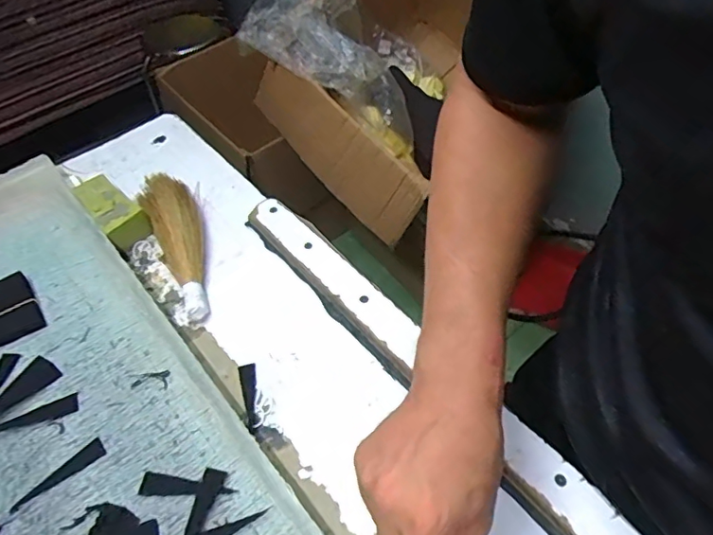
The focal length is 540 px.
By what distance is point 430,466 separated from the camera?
30.6cm

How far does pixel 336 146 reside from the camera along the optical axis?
120.4 cm

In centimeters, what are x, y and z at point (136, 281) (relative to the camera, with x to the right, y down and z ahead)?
(-20.2, 1.3, 49.6)

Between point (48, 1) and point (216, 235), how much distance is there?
1.93 meters

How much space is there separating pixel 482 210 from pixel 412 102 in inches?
38.52

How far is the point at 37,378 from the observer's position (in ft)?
1.43

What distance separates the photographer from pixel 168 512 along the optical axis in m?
0.36

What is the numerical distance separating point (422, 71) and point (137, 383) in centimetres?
128.6

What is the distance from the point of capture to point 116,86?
2.33 m

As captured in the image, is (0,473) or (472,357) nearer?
(472,357)

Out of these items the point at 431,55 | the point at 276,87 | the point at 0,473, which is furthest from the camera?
the point at 431,55

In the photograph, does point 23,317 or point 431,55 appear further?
point 431,55

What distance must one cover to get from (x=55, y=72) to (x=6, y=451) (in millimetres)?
1958

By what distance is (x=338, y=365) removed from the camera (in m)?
0.46

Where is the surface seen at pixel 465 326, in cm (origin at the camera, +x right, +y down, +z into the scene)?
(7.0, 3.8, 34.9)

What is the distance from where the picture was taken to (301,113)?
1.23 metres

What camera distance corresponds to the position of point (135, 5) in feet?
7.43

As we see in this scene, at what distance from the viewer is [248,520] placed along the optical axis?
1.172 ft

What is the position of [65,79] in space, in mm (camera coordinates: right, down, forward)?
(-1090, -707, 2024)

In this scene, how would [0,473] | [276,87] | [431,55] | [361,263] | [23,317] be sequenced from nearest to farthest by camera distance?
[0,473]
[23,317]
[276,87]
[431,55]
[361,263]

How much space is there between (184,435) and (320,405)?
108 mm

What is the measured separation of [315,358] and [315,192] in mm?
1214

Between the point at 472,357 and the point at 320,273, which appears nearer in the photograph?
the point at 472,357
